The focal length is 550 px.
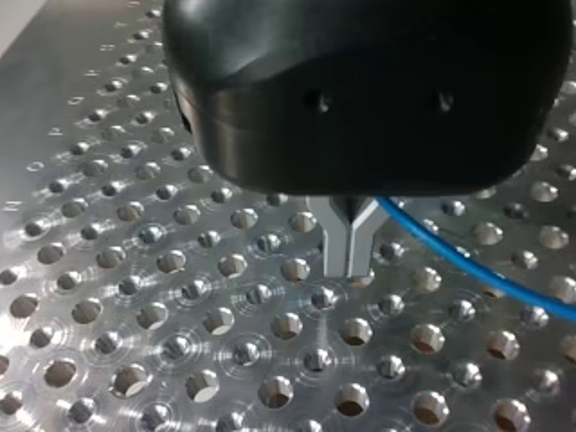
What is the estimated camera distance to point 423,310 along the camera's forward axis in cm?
15.9

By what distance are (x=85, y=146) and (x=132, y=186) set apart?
0.108 ft

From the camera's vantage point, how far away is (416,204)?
0.612ft

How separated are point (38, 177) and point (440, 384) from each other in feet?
0.522

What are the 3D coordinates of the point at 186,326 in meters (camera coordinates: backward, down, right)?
(-0.161, 0.033, -0.030)

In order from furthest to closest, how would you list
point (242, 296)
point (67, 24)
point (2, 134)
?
point (67, 24), point (2, 134), point (242, 296)

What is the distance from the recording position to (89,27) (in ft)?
0.908

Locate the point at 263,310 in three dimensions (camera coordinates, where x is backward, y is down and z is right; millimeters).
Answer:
(-163, 28, -7)

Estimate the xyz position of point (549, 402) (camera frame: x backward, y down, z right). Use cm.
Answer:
(-13.8, 4.8, 6.8)

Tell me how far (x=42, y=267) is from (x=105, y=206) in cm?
3.0

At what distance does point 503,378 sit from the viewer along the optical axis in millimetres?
144

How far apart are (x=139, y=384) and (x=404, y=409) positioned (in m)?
0.072

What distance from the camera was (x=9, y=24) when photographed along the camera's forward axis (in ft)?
0.998

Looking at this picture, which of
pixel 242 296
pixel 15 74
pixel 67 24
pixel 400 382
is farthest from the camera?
pixel 67 24

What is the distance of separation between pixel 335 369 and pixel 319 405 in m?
0.011

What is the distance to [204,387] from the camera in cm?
14.8

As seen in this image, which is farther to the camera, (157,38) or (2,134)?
(157,38)

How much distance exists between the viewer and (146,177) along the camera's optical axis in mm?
206

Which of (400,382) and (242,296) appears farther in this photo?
(242,296)

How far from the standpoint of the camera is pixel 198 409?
14.4cm

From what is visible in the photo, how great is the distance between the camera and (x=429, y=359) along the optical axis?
149 mm

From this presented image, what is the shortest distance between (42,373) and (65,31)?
0.185 metres
